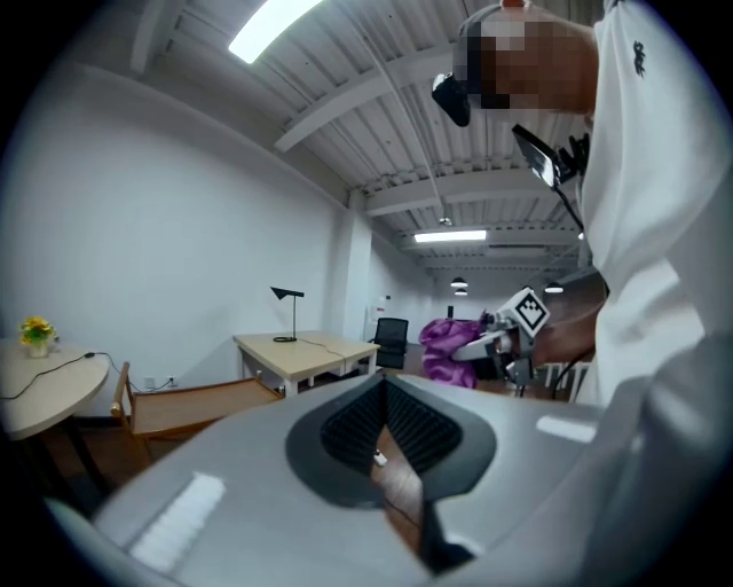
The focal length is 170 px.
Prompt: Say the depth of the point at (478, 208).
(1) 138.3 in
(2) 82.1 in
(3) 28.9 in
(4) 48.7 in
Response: 2

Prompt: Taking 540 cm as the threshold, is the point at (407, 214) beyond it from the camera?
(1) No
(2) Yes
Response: 1

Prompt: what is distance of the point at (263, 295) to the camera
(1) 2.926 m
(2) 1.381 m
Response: 2

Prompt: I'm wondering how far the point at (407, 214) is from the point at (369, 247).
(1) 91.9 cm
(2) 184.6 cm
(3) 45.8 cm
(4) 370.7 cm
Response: 1

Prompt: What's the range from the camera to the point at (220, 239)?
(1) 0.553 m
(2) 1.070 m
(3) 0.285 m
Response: 2

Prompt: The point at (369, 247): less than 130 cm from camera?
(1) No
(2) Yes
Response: 1

